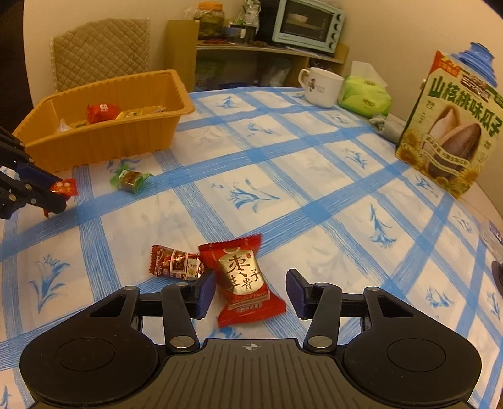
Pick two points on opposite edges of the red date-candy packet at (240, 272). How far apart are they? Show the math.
Actual span ≈ 6.3 cm
Opposite edges: (232, 240), (253, 321)
Apparent span = √((253 − 232)² + (321 − 240)²) = 84 px
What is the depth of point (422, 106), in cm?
30.7
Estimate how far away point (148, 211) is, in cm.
21.9
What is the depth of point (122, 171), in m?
0.231
